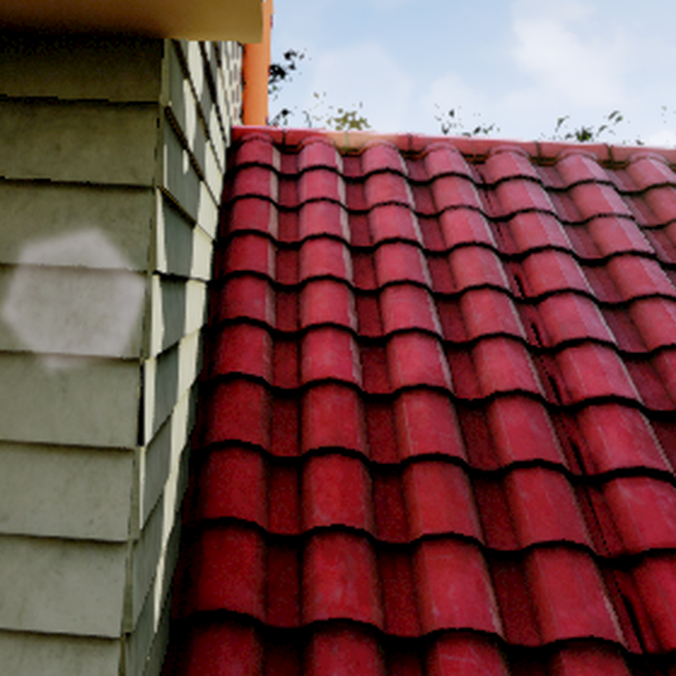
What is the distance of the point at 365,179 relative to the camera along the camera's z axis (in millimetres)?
5892

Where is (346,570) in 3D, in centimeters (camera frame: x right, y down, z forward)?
(1, 97, 369)

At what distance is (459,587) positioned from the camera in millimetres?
3701

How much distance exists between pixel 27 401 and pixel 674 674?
2.90m

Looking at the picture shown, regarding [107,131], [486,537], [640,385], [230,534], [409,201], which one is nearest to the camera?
[107,131]

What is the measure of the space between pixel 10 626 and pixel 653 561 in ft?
9.44

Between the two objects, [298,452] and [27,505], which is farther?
[298,452]

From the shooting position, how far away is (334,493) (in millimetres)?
3930

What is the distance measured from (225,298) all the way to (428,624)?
82.9 inches

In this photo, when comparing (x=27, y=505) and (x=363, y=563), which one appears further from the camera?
(x=363, y=563)

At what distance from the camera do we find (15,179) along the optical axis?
2157mm

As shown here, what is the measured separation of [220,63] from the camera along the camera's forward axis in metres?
4.23

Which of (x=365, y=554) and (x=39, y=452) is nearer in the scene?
(x=39, y=452)

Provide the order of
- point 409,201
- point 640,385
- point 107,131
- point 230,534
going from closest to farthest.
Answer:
point 107,131
point 230,534
point 640,385
point 409,201

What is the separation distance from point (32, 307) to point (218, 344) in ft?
7.80

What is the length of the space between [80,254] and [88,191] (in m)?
0.19

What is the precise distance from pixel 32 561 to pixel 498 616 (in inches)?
85.8

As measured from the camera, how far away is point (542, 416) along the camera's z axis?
14.6ft

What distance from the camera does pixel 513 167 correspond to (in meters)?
6.06

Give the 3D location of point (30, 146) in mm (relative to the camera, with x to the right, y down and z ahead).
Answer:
(-918, -567, 2144)

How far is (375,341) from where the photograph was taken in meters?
4.78

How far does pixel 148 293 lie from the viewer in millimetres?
2232

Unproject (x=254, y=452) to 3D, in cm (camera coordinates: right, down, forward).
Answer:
(-44, 54, 407)
